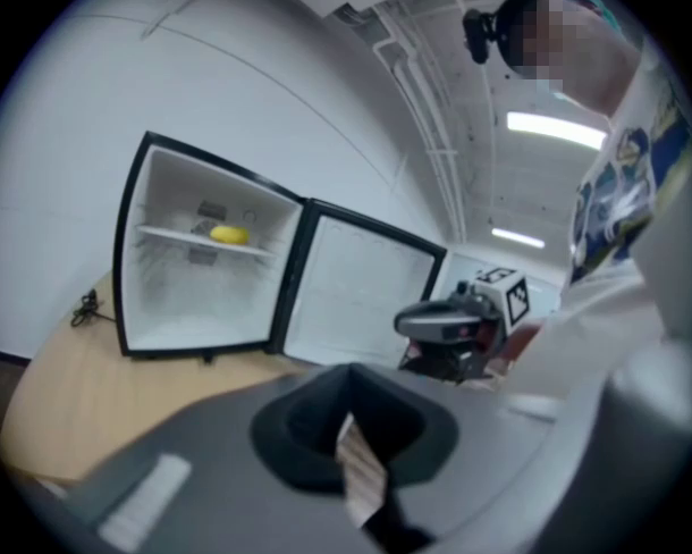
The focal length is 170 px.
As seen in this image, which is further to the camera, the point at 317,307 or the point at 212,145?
the point at 212,145

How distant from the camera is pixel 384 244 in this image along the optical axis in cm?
44.7

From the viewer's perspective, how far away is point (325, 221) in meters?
0.42

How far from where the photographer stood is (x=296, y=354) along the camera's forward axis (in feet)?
1.39

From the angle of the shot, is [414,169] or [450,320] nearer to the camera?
[450,320]

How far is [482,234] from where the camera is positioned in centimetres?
394.9

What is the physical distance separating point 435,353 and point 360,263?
0.966ft

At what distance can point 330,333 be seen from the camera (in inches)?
18.64

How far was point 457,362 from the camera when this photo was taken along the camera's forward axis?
7.40 inches

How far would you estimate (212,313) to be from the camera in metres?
0.48

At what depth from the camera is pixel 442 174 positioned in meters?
2.06

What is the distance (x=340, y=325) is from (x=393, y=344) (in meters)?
0.17

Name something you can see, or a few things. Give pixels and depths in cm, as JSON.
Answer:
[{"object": "corn", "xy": [227, 234], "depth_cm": 36.7}]

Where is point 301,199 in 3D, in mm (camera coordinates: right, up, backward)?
(-121, 211, -434)

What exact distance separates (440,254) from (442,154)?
7.669 feet

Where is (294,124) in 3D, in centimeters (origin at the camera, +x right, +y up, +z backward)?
(-36.0, 106.7, -93.5)

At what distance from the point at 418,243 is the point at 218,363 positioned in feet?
2.06

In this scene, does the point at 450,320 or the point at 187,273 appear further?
the point at 187,273
